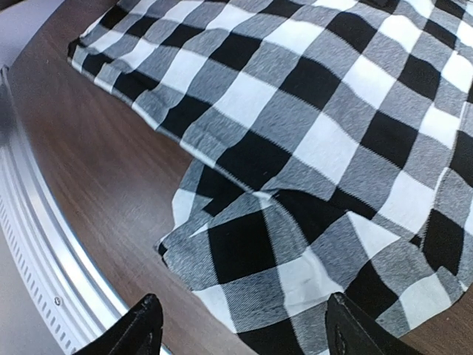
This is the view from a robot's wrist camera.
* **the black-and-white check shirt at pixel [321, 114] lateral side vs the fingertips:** Right
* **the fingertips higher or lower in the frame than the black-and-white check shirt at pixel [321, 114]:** Lower
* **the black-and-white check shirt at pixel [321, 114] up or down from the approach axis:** Up
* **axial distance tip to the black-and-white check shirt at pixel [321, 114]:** 5 inches
